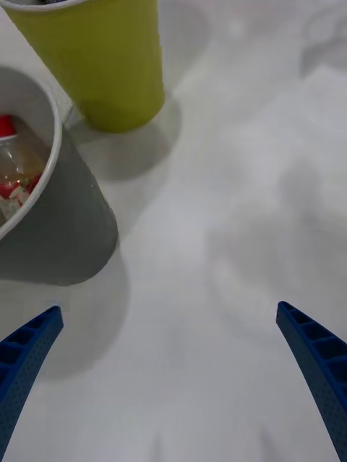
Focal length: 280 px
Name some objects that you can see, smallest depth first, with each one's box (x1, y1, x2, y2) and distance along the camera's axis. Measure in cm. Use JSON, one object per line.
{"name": "gray bucket", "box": [0, 66, 118, 285], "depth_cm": 28.6}
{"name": "plastic bottle with red cap", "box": [0, 115, 46, 220], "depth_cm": 32.0}
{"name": "yellow-green bucket", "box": [0, 0, 165, 132], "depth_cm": 34.8}

